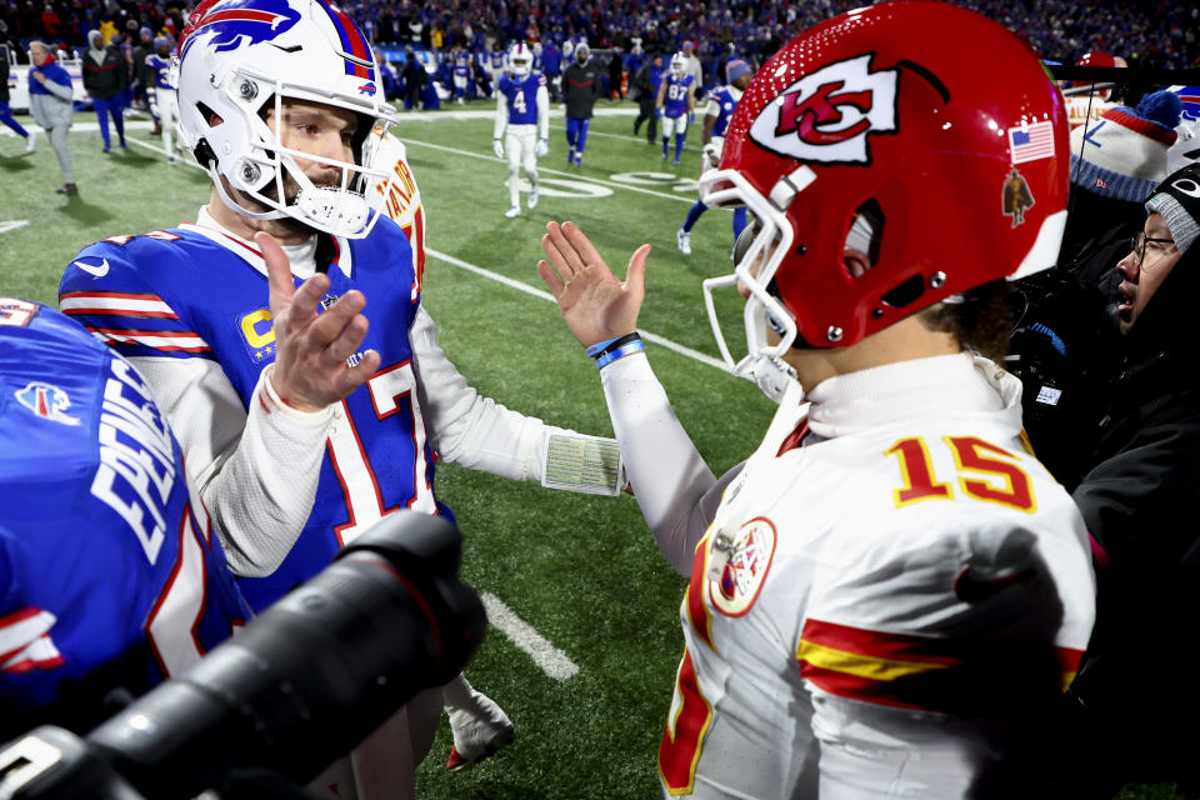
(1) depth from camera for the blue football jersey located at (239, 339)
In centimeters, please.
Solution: 165
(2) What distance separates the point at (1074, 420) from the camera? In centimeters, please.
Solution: 224
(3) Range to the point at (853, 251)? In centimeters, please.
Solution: 136
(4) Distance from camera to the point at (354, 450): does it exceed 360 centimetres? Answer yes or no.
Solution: no
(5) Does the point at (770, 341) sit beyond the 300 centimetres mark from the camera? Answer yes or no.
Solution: no
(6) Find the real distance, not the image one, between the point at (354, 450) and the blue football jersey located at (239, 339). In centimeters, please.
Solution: 26
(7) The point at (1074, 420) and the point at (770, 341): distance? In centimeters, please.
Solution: 113
